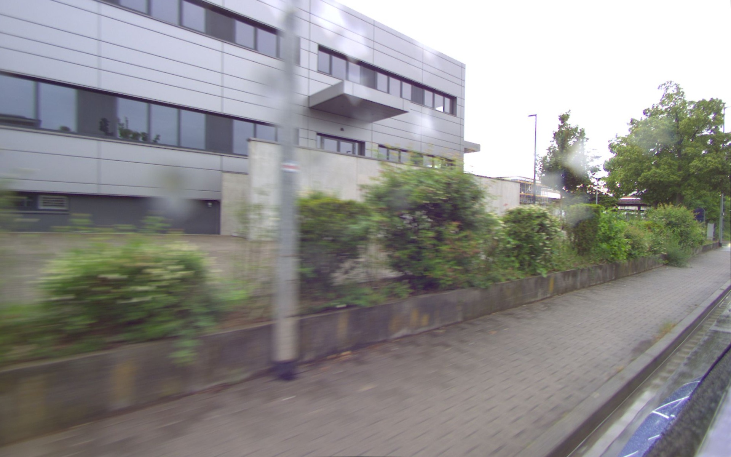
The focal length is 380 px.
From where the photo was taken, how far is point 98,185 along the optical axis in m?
12.3

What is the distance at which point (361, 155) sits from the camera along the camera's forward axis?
15.9m

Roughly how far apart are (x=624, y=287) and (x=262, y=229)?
27.7 ft

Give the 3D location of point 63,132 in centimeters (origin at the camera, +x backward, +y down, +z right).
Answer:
(-1194, -278, -939)

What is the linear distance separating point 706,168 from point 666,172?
6.67ft

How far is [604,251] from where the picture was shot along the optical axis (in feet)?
30.3

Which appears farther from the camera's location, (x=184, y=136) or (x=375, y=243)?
(x=184, y=136)

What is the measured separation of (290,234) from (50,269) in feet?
6.12

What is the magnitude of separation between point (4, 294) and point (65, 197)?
11.9 m

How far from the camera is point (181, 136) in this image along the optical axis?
2784 centimetres

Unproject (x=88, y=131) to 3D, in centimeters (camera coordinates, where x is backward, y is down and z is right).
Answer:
(-1233, -292, -890)

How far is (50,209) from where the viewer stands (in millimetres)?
11915

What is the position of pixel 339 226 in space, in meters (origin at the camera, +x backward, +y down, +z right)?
(-3.84, 0.02, -0.22)

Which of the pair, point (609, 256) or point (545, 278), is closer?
point (545, 278)

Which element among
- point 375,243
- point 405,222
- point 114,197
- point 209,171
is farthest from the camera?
point 209,171

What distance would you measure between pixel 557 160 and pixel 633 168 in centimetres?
1952

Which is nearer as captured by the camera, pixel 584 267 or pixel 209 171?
pixel 584 267

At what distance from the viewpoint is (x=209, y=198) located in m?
14.7

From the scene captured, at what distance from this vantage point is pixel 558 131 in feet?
49.3

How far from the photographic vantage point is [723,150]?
81.5ft

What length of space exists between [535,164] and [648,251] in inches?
236

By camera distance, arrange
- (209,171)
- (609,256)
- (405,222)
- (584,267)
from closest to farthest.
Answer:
1. (405,222)
2. (584,267)
3. (609,256)
4. (209,171)

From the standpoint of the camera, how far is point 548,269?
672 cm
